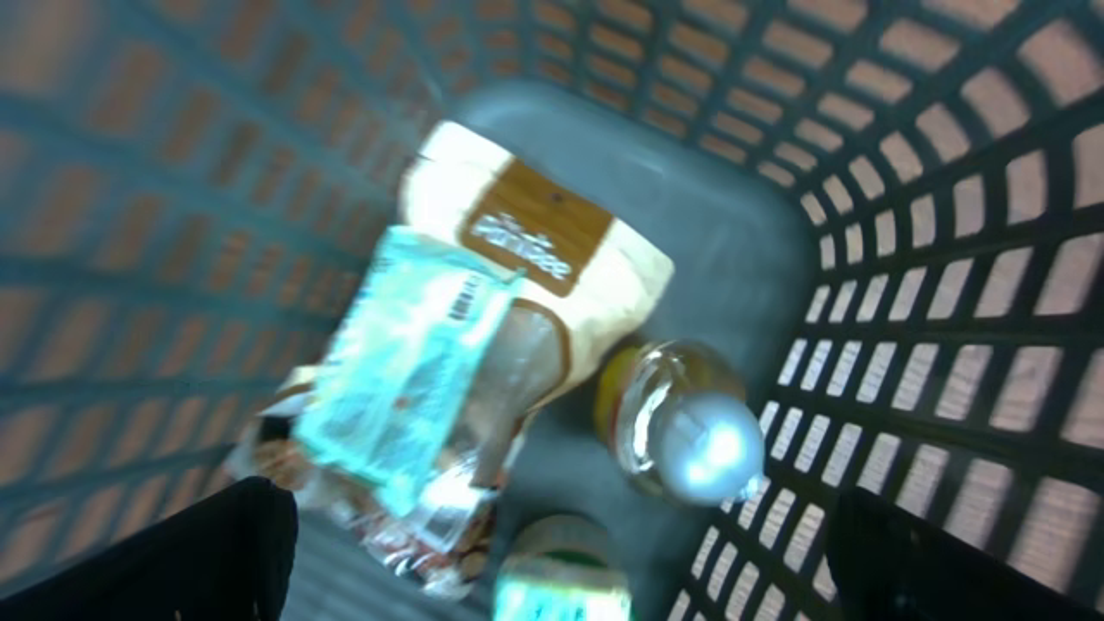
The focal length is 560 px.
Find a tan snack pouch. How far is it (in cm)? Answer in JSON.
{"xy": [480, 200], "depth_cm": 30.1}
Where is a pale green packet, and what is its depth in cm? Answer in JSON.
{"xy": [432, 304], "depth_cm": 27.7}
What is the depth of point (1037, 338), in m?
0.159
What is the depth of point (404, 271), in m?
0.283
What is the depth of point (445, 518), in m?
0.277
